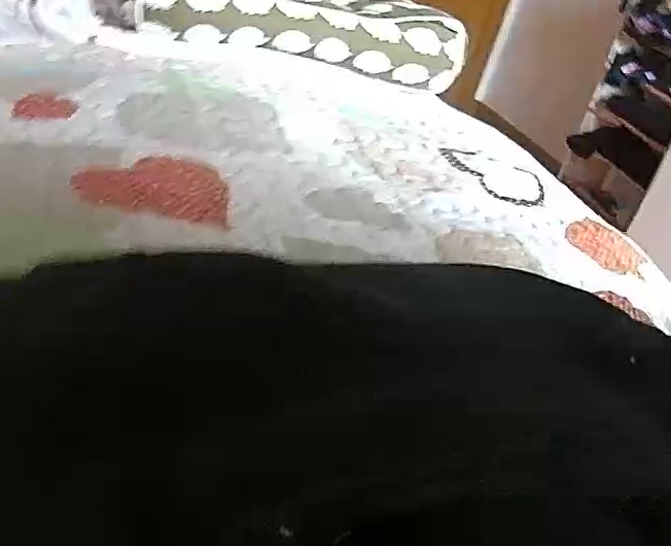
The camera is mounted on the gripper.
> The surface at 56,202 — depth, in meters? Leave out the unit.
0.304
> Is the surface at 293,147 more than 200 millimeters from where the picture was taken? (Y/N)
Y
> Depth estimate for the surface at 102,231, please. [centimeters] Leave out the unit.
29.1
